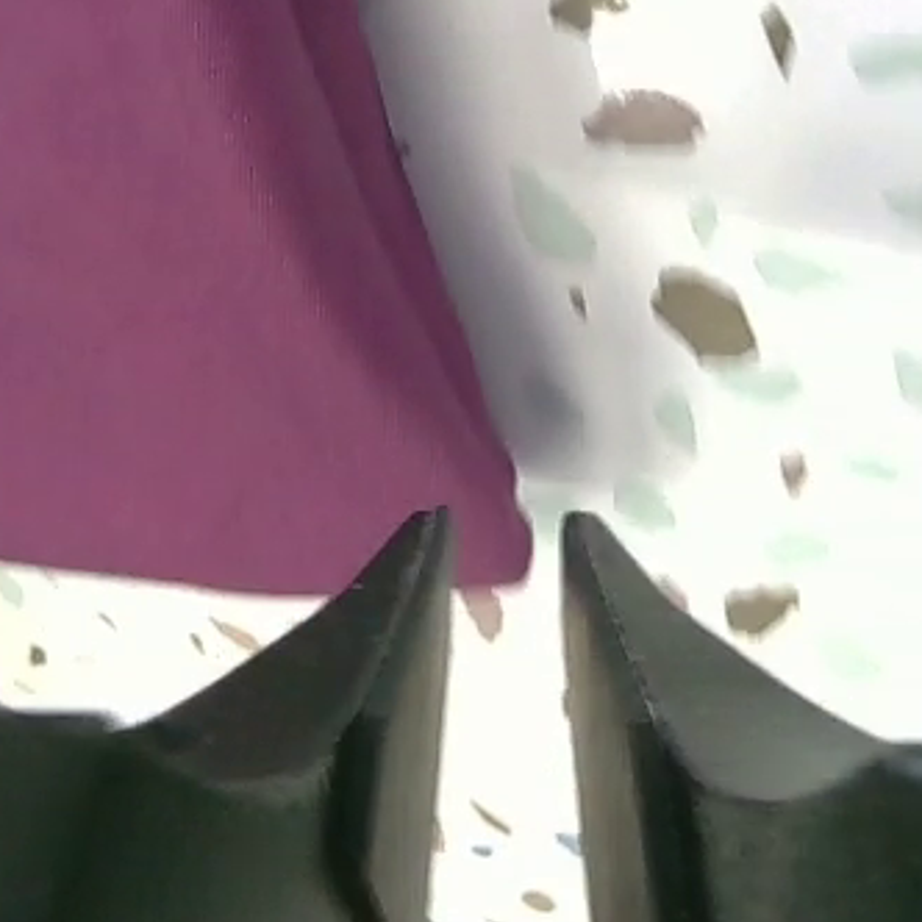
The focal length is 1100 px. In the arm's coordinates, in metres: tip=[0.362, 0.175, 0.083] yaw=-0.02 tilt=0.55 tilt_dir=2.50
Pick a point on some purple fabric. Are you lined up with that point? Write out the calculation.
Purple fabric: at (12, 215)
Going straight down, the gripper lands at: (677, 316)
Error right in the picture ≈ -0.102 m
Error up in the picture ≈ 0.022 m
Picture right, in the arm's axes = (cos(yaw), sin(yaw)) = (cos(-0.02), sin(-0.02)) = (1.000, -0.020)
Picture up, in the arm's axes = (-sin(yaw), cos(yaw)) = (0.020, 1.000)
Move = error right × picture right + error up × picture up = -0.102 × (1.000, -0.020) + 0.022 × (0.020, 1.000) = (-0.102, 0.024) m
Target = tip + move = (0.362, 0.175) + (-0.102, 0.024) = (0.260, 0.199) m
Distance to move = √((-0.102)² + 0.024²) = 0.105 m
Lined up (within 0.02 m)? 0.105 ≥ 0.02, so no
